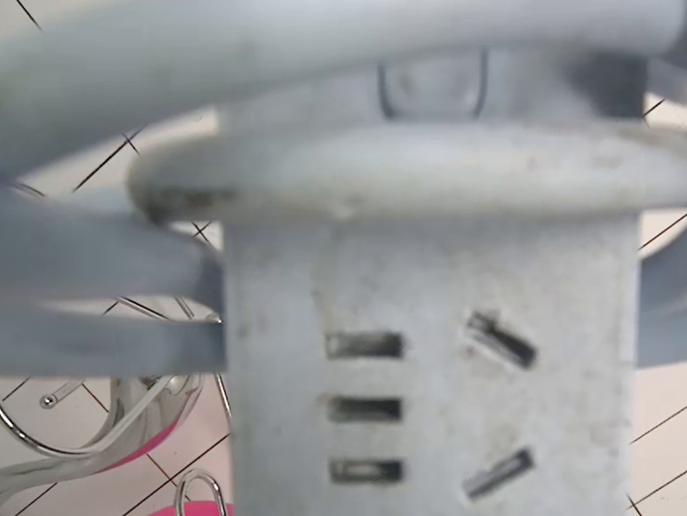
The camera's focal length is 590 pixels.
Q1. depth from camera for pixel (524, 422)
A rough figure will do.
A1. about 63 millimeters

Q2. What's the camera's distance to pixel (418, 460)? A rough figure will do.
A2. about 64 millimeters

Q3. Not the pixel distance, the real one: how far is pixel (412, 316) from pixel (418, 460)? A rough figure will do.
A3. about 15 millimeters

